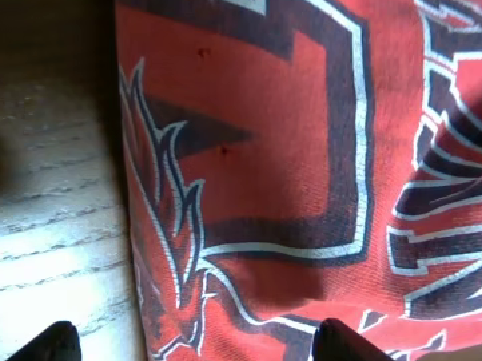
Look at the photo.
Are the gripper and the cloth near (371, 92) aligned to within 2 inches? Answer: no
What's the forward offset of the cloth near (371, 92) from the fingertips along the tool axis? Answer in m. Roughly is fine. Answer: 0.03 meters
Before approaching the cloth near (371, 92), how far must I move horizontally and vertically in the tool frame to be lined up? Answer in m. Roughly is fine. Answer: right by 0.04 meters, up by 0.05 meters
